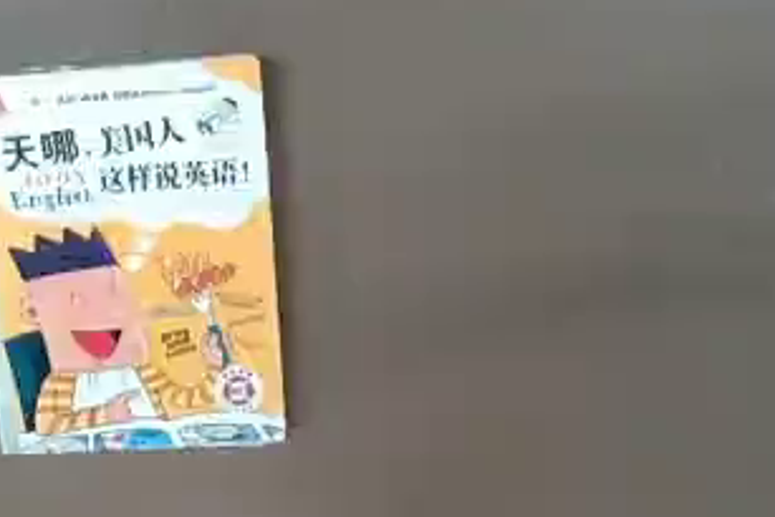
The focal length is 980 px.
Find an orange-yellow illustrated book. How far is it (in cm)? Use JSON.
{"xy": [114, 177], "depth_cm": 56.8}
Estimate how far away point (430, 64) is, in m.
0.573
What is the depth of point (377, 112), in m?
0.582
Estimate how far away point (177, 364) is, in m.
0.604
